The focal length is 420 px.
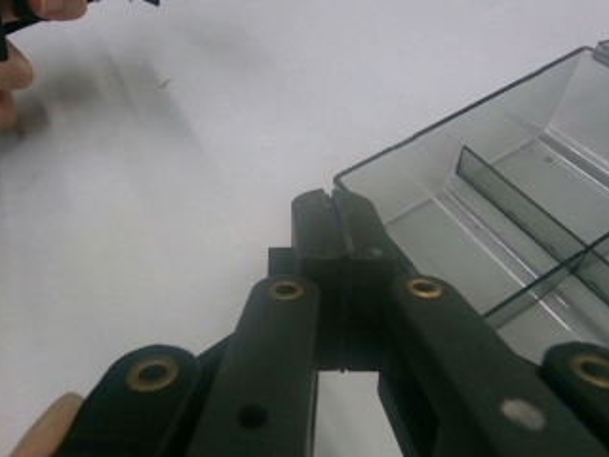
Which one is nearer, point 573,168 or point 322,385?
point 322,385

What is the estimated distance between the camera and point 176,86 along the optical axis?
25.8cm

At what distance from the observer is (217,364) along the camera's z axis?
0.211ft

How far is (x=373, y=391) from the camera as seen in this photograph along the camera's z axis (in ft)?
0.474

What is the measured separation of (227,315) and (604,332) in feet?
0.450

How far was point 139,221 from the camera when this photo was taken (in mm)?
199

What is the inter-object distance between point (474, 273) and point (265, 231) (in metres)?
0.090

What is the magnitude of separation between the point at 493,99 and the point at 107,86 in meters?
0.233

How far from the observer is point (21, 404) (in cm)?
15.4

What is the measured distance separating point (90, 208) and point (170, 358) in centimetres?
17.4

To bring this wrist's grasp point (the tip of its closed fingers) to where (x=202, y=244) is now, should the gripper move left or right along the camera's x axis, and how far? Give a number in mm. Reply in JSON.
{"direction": "left", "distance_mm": 53}

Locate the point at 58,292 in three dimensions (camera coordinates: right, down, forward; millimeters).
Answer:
(-110, 28, 181)

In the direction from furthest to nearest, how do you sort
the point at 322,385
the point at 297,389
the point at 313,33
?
1. the point at 313,33
2. the point at 322,385
3. the point at 297,389

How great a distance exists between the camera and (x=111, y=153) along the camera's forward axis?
23.0 cm

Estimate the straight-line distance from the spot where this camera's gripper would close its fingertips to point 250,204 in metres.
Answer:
0.094

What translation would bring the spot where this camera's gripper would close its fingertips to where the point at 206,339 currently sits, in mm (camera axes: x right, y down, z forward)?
(-45, 37, 49)

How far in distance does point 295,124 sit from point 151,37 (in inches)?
5.92

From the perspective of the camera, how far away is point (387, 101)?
0.229 meters

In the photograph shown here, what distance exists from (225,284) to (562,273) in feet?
0.420

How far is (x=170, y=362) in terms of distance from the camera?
60 mm

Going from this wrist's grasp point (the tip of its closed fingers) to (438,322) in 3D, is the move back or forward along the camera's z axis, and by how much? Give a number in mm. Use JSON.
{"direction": "back", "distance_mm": 49}

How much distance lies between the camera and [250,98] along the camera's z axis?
0.244 meters

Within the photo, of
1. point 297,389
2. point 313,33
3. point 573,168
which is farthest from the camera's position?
point 313,33

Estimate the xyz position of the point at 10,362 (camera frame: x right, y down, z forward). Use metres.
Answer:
(-0.119, 0.054, 0.165)

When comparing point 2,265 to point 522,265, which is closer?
point 522,265

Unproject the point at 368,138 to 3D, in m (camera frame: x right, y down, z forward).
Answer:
(0.033, -0.047, 0.215)
